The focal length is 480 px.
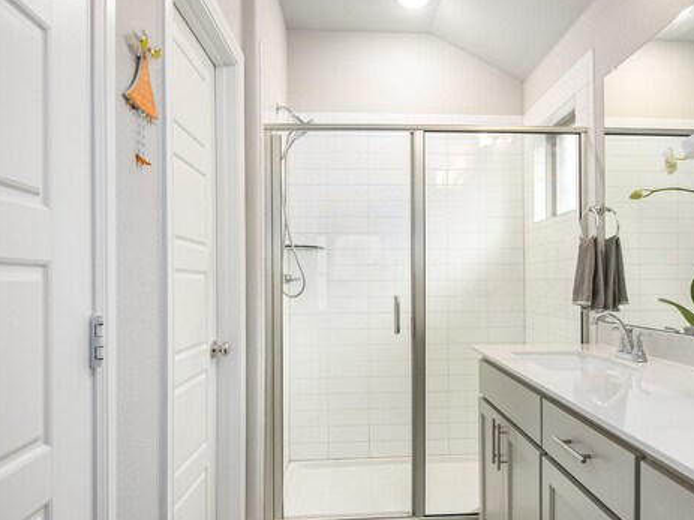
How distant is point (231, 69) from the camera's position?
195 centimetres

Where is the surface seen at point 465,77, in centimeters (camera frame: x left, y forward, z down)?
(-78, 315, -119)

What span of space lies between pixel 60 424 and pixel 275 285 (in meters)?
1.43

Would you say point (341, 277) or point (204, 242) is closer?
point (204, 242)

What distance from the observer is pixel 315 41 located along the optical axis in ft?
10.4

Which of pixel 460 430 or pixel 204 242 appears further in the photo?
pixel 460 430

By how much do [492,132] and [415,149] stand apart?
37 centimetres

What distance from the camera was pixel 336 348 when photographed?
248cm

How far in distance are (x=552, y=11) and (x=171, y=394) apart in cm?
246

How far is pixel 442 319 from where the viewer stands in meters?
2.35

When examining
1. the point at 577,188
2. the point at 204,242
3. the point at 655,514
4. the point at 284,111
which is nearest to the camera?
the point at 655,514

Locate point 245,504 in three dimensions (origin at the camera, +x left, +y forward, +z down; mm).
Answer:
(409, 1977, 998)

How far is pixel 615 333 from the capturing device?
77.7 inches

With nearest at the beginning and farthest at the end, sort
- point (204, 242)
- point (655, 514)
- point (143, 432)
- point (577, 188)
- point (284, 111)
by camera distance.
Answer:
point (655, 514), point (143, 432), point (204, 242), point (577, 188), point (284, 111)

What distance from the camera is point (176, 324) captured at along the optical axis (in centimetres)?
151

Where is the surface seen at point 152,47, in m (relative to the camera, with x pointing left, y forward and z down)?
(0.44, 1.18, -0.49)

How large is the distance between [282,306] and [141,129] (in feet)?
4.20

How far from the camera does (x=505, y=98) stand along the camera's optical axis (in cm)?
314

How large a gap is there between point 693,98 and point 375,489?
2.10 m

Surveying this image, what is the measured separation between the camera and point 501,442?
1667 millimetres

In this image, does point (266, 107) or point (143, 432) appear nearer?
point (143, 432)

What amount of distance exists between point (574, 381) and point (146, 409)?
1.13 meters

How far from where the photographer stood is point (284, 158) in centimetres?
239
